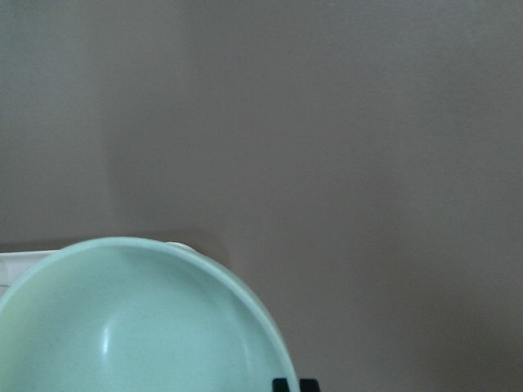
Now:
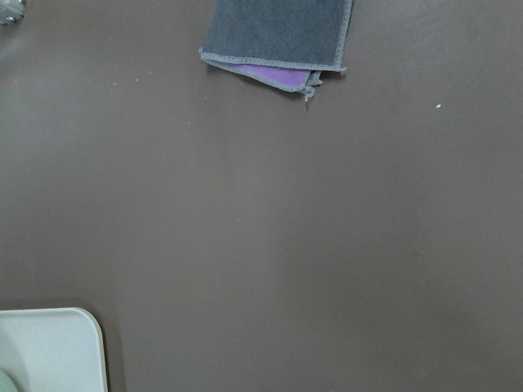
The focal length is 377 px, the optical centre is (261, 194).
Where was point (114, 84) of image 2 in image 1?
out of view
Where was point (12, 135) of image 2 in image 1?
[60, 39]
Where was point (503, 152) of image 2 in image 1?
out of view
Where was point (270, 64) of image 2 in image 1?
out of view
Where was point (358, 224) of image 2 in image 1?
out of view
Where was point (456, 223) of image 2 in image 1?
out of view
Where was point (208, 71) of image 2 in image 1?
out of view
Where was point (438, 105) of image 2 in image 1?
out of view
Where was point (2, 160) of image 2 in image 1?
[47, 70]
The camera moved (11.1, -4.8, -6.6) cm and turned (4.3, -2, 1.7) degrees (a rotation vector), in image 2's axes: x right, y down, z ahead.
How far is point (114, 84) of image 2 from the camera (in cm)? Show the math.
Same point in image 1: out of view, so can't triangulate
Depth ~ 40.3 cm
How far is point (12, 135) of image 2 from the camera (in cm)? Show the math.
Same point in image 1: (60, 39)
Lens distortion: small
Corrected for the turn = (60, 39) rotated by (-4.3, 2, -1.7) degrees = (78, 79)
Disparity in x = 78 - 12 = 66 px
Pixels from centre = 78 - 261 = -183 px
Depth = (focal length * move right - pixels from centre * move ahead) / disparity = (377 * 11.1 - (-183) * (-6.6)) / 66 = (4184.7 - 1207.8) / 66 = 2976.9 / 66 = 45.1 cm
